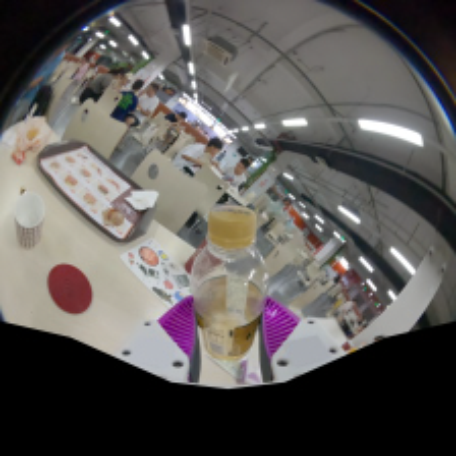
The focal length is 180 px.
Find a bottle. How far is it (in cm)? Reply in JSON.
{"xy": [229, 286], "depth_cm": 9.3}
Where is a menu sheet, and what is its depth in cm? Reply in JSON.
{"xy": [90, 184], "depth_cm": 36.1}
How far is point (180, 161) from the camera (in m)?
2.194
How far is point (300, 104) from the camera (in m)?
3.247
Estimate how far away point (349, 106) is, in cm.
196.7
